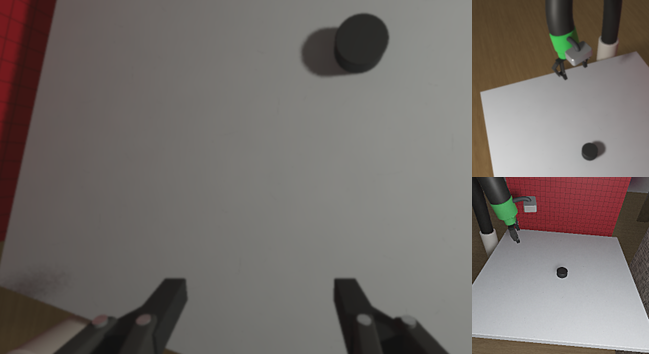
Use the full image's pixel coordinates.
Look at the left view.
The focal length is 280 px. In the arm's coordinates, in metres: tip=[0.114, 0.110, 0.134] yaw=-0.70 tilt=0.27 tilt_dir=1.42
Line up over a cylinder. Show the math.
Cylinder: at (360, 43)
Going straight down, the gripper lands at: (296, 217)
Offset right in the image: about 0.064 m
Offset up in the image: about 0.172 m
Image right, in the arm's axes = (cos(yaw), sin(yaw)) = (cos(-0.70), sin(-0.70)) = (0.765, -0.644)
Image up, in the arm's axes = (-sin(yaw), cos(yaw)) = (0.644, 0.765)
Move = offset right * image right + offset up * image up = 0.064 * (0.765, -0.644) + 0.172 * (0.644, 0.765) = (0.160, 0.090) m
New position = tip + move = (0.114, 0.110) + (0.160, 0.090) = (0.274, 0.200) m
Distance to move = sqrt(0.160^2 + 0.090^2) = 0.184 m
Lined up to begin with (within 0.02 m)? 0.184 >= 0.02, so no
